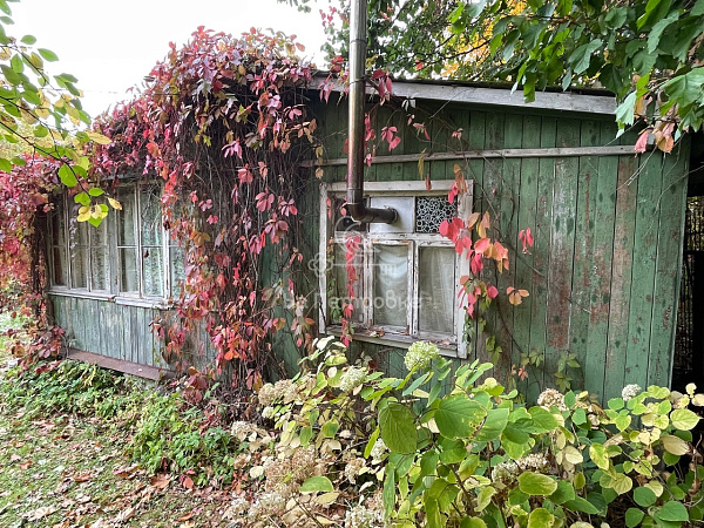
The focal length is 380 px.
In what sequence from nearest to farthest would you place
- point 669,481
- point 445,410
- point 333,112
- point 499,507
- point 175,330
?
point 445,410, point 499,507, point 669,481, point 333,112, point 175,330

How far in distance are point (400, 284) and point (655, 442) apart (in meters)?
2.03

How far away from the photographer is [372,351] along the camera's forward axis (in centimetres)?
358

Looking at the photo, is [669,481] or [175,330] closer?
[669,481]

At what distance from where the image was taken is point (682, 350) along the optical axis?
4.39m

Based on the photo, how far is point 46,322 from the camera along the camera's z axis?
6.23 metres

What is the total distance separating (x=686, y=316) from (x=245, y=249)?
194 inches

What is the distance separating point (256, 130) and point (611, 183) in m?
3.05

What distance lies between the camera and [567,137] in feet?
8.92

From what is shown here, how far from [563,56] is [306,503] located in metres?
2.75

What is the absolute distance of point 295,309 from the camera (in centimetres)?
367

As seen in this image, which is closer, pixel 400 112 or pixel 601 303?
pixel 601 303

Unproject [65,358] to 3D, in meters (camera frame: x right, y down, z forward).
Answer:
(-4.42, 1.46, 5.91)

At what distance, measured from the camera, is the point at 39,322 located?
6289 millimetres

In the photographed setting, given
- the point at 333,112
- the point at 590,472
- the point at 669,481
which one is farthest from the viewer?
the point at 333,112

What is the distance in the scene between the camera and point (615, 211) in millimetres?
2602

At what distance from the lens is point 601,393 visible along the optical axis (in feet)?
8.94

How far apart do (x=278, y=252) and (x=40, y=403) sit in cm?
399

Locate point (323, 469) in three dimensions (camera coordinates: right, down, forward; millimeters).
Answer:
(-149, 1070, 1992)

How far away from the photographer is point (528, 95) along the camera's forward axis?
2061 millimetres

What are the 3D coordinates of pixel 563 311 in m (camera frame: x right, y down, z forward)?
(1.55, 0.35, 2.81)

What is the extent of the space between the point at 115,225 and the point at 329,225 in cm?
347

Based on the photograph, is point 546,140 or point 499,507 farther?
point 546,140
